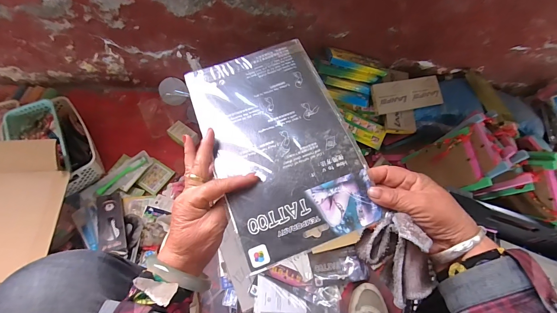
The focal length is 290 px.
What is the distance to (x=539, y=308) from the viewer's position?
24.9cm

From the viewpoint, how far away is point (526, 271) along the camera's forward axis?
0.260 meters

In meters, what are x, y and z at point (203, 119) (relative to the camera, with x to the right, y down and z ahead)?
(-0.094, -0.046, 0.361)

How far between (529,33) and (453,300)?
2.983 feet

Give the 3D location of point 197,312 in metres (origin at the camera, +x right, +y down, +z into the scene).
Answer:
(-0.194, 0.372, 0.688)

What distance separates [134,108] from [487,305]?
1022 mm

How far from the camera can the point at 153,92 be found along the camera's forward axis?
1041 millimetres

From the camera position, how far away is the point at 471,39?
84.4cm

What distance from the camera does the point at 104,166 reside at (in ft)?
2.876

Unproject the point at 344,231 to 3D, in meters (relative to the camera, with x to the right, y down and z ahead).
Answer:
(0.071, 0.080, 0.309)

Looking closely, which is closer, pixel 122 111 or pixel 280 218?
pixel 280 218

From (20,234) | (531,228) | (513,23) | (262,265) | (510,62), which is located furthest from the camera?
(510,62)

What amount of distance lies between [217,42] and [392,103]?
0.537 metres

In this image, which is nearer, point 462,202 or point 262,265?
point 262,265

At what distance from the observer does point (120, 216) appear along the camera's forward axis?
74.5 centimetres

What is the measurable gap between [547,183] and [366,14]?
59.3cm

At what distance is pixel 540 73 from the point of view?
0.949m

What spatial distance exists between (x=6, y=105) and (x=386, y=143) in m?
1.209

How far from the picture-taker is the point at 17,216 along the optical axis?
67.0 cm

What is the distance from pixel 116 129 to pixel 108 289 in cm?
69.9

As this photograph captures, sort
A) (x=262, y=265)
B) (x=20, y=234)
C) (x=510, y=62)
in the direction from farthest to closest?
(x=510, y=62), (x=20, y=234), (x=262, y=265)

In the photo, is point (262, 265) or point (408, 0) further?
point (408, 0)

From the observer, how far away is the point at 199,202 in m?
0.295
